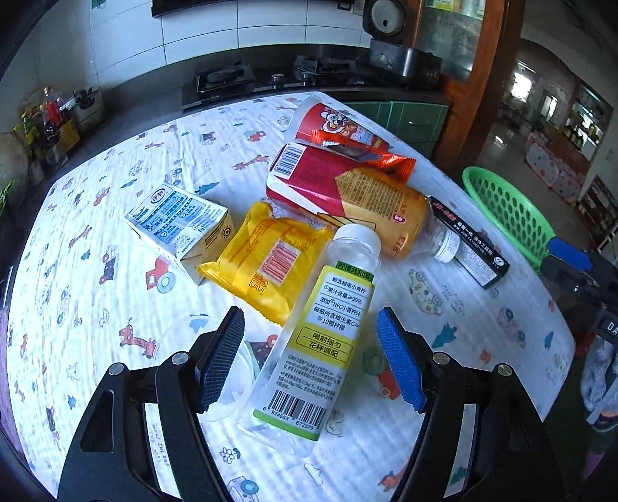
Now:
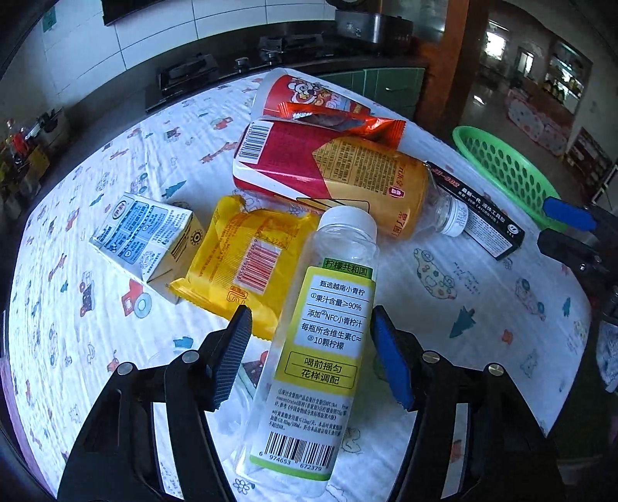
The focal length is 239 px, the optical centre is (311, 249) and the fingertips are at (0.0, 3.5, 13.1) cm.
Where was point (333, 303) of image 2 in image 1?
[340, 295]
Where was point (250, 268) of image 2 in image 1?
[272, 262]
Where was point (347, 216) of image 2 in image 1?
[357, 232]
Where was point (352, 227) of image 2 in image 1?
[361, 241]
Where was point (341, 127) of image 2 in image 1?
[361, 158]
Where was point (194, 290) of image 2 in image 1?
[221, 274]
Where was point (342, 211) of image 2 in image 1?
[354, 228]
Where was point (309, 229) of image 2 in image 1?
[325, 239]
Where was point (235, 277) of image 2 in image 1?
[259, 267]
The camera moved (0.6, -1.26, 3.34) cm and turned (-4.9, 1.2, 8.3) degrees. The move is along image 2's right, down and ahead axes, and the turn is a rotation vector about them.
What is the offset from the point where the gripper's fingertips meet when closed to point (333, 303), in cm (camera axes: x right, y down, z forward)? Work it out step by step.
Match in image 1: (340, 295)
Lens distortion: small
With the camera's turn undone = (340, 295) rotated by (4.9, -1.2, -8.3) degrees = (339, 270)
Shift in y = 270 - 303 = -33 px
Pixels from centre = 270 - 249 = 21 px
Depth = (focal length × move down - pixels from centre × move ahead) / shift = (239 × (-1.26) - 21 × 3.34) / (-33) = (-301.14 - 70.14) / (-33) = -371.28 / (-33) = 11.3 cm
Right of the camera = (x - centre x) × depth / focal length = (333 - 311) × 11.3 / 239 = 1.0 cm
Down from the camera = (y - centre y) × depth / focal length = (303 - 249) × 11.3 / 239 = 2.6 cm
From the fingertips = (right, down, depth) - fingertips = (1.0, 2.6, 11.3) - (0.0, 3.5, 13.1) = (1.0, -0.9, -1.8) cm
If I closed now, would that point be between the fingertips? maybe
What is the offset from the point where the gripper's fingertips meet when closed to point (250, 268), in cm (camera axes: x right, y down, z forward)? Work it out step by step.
Match in image 1: (272, 262)
Lens distortion: small
With the camera's turn undone = (272, 262) rotated by (4.9, -1.2, -8.3) degrees = (268, 247)
Shift in y = 247 - 268 = -21 px
Pixels from centre = 247 - 249 = -2 px
Depth = (focal length × move down - pixels from centre × move ahead) / shift = (239 × (-1.26) - (-2) × 3.34) / (-21) = (-301.14 - (-6.68)) / (-21) = -294.46 / (-21) = 14.0 cm
Right of the camera = (x - centre x) × depth / focal length = (250 - 311) × 14.0 / 239 = -3.6 cm
Down from the camera = (y - centre y) × depth / focal length = (268 - 249) × 14.0 / 239 = 1.1 cm
From the fingertips = (right, down, depth) - fingertips = (-3.6, 1.1, 14.0) - (0.0, 3.5, 13.1) = (-3.6, -2.4, 0.9) cm
If I closed now, would that point be between the fingertips? no
